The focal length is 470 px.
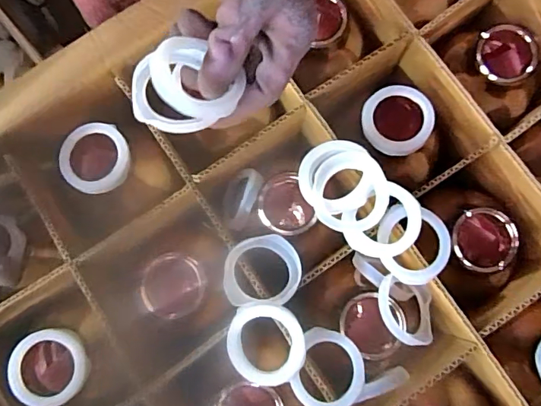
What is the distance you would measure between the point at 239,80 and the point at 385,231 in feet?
0.526

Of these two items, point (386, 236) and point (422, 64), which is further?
point (422, 64)

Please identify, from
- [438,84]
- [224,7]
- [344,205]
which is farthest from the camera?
[438,84]

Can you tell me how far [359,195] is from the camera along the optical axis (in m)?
0.351

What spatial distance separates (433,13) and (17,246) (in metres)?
0.425

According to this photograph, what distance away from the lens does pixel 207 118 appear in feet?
0.983

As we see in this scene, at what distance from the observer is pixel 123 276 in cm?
41.5

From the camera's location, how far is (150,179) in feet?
1.385

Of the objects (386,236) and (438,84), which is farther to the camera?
(438,84)

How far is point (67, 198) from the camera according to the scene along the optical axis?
41.8 centimetres

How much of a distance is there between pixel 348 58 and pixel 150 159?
0.206 m

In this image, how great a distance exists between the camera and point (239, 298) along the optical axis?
14.24 inches

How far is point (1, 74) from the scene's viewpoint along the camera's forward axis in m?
0.856

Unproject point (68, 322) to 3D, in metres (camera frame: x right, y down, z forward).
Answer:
(-0.187, 0.110, 0.438)

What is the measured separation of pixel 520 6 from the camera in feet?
1.418

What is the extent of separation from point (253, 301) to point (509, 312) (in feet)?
0.642

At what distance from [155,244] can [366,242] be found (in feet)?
0.635

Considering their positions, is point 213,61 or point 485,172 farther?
point 485,172

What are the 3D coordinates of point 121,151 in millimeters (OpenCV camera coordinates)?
(-122, -42, 389)

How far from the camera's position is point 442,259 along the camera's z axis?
0.360 meters

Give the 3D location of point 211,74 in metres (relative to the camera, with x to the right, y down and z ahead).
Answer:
(-0.036, -0.080, 0.294)

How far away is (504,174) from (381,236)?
128mm

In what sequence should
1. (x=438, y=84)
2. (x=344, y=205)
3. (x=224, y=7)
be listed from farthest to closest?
(x=438, y=84), (x=344, y=205), (x=224, y=7)
